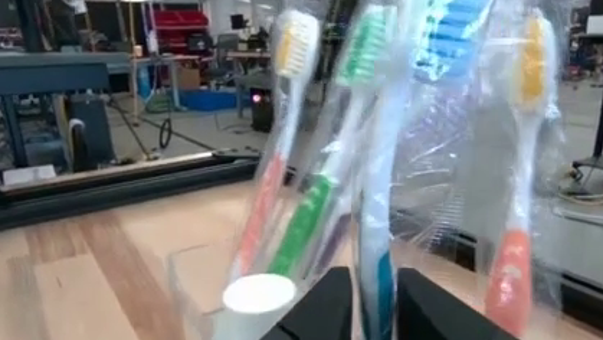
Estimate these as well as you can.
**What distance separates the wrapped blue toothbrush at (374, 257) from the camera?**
0.094m

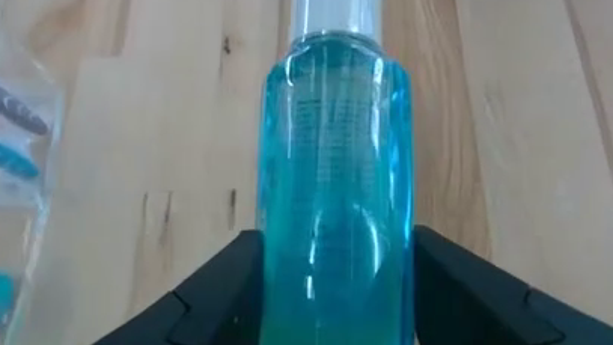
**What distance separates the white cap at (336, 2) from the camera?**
0.114m

